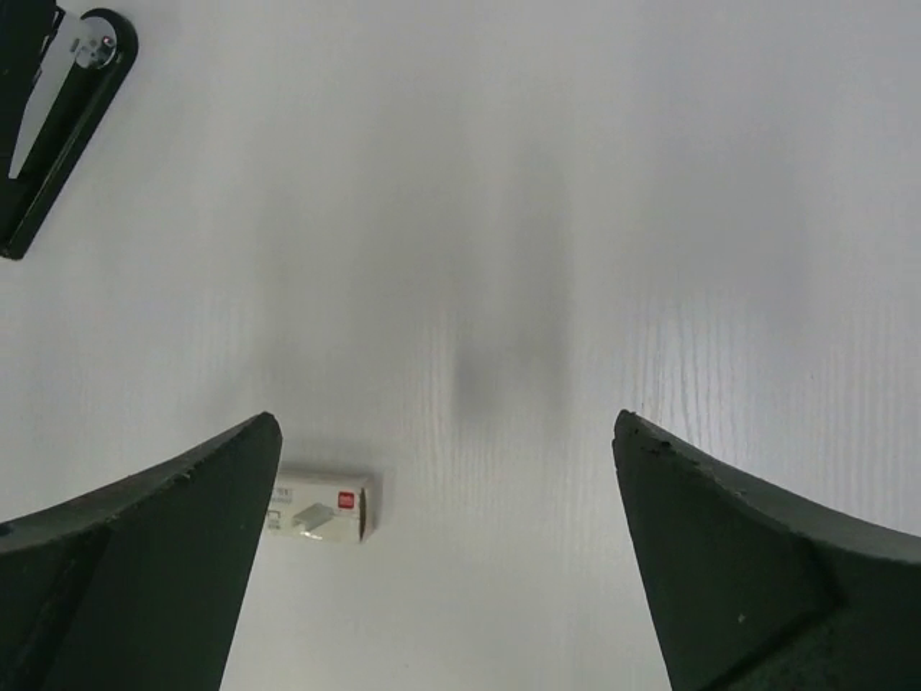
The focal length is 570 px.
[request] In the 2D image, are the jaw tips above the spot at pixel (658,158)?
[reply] No.
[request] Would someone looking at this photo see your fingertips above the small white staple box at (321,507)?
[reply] Yes.
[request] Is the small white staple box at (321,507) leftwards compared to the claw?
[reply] yes
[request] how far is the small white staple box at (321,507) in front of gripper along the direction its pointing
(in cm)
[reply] About 4 centimetres along the axis.
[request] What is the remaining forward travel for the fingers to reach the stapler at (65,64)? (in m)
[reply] About 0.22 metres.
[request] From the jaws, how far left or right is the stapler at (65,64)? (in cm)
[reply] 20 centimetres to the left.
